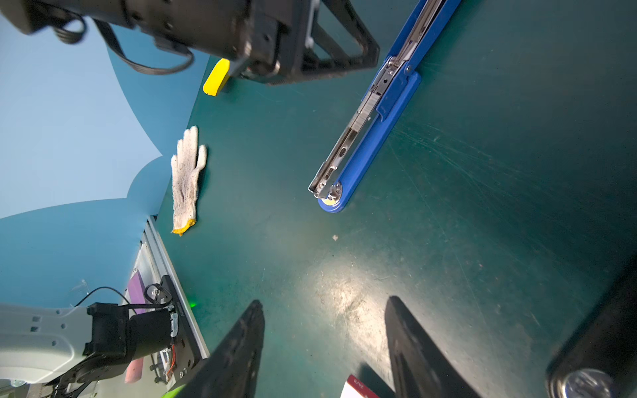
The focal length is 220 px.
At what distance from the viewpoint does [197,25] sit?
0.121 m

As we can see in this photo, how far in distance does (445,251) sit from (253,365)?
0.151 m

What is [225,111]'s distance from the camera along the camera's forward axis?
1.423 feet

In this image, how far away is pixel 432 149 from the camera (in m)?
0.190

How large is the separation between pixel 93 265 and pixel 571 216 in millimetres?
859

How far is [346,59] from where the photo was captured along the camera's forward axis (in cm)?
16.0

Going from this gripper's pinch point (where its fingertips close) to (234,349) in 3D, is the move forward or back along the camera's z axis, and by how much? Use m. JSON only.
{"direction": "back", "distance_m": 0.028}

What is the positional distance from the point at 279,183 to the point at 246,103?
0.567 feet

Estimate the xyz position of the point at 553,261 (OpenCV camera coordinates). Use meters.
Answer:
(0.143, 0.046, 0.137)

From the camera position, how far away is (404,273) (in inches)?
7.40

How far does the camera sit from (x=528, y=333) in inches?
5.45

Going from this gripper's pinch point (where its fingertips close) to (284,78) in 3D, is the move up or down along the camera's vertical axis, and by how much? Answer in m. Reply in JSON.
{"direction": "up", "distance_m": 0.109}

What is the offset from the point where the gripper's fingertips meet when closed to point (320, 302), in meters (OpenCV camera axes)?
(0.002, 0.066, 0.139)

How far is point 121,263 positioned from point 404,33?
805 mm

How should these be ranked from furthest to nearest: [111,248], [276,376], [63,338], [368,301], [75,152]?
1. [111,248]
2. [75,152]
3. [63,338]
4. [276,376]
5. [368,301]

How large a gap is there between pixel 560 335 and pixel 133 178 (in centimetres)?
74.2

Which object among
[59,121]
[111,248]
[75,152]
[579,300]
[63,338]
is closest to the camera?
[579,300]

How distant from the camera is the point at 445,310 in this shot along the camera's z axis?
0.166 metres

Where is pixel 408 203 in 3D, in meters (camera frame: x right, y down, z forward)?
(0.077, 0.017, 0.195)

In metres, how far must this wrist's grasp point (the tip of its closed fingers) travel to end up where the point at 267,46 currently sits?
0.122

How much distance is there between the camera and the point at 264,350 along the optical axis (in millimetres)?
271

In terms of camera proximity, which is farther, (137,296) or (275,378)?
(137,296)

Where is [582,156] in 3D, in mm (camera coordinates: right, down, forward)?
(160, -15, 136)

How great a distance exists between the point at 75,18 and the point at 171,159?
1.789 feet

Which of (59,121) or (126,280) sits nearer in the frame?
(59,121)

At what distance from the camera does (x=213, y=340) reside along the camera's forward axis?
0.340m

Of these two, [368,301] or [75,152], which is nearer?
[368,301]
